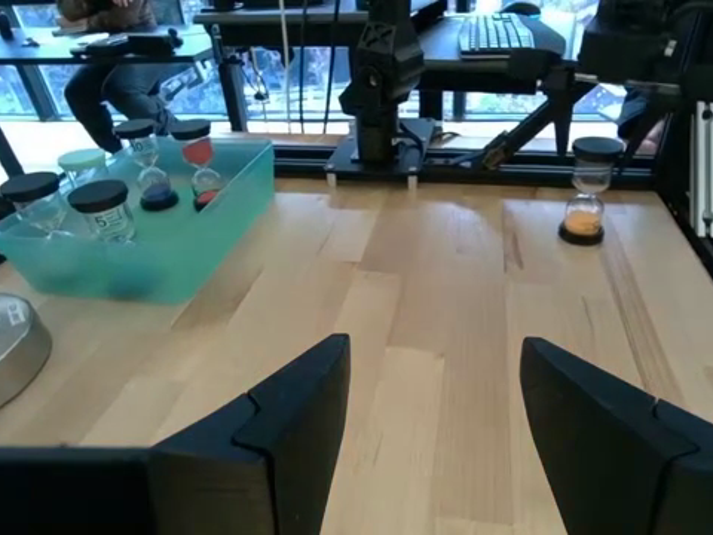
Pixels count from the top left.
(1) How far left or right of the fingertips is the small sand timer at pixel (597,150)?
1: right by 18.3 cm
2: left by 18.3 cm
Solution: 1
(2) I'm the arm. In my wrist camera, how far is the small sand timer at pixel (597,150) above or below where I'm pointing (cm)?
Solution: Up by 1.0 cm
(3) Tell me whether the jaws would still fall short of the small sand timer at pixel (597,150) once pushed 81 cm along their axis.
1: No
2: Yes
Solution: 1
